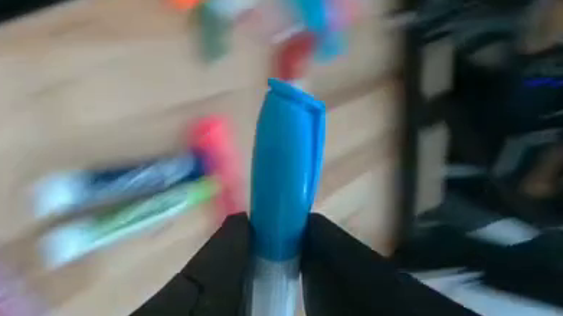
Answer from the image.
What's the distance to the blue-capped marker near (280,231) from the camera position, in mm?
Somewhere near 94 millimeters.
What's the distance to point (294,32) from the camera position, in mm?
Somewhere near 392 millimeters.
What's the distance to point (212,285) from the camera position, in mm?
Somewhere near 70 millimeters.
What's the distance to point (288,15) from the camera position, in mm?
Somewhere near 382 millimeters.
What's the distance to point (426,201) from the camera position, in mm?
Somewhere near 666 millimeters.
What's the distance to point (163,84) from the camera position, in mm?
Somewhere near 281 millimeters.
